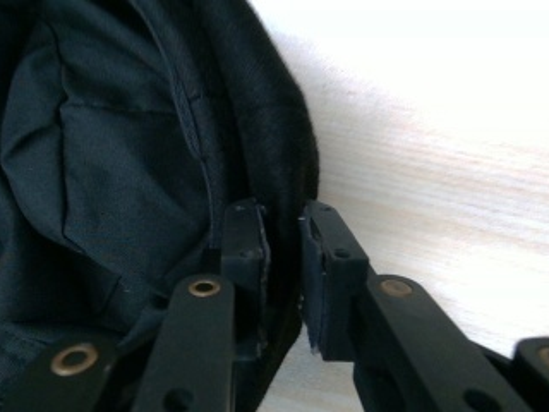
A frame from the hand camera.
how far the surface at <518, 284> from the surface at <144, 124>
(A) 140 mm (B) 94 mm
Answer: A
How far away from the viewer does the surface at <71, 318> sit?
(A) 204 mm (B) 135 mm
Answer: B
From the camera, how far is the surface at <256, 330>?
(A) 162 mm (B) 76 mm (C) 346 mm
Answer: B
Can you tell how far the surface at <338, 196> is from the camera?
(A) 151 mm (B) 280 mm
Answer: A
I'm trying to figure out if the surface at <144, 124> or the surface at <472, 248> is closer to the camera. Which?
(A) the surface at <472, 248> (B) the surface at <144, 124>
Answer: B
Find out if the surface at <518, 284> is farther than 300 mm from the camera
(A) Yes (B) No
Answer: B
please estimate depth for the surface at <529, 284>
(A) 138 mm (B) 223 mm (C) 360 mm (D) 581 mm
Answer: A
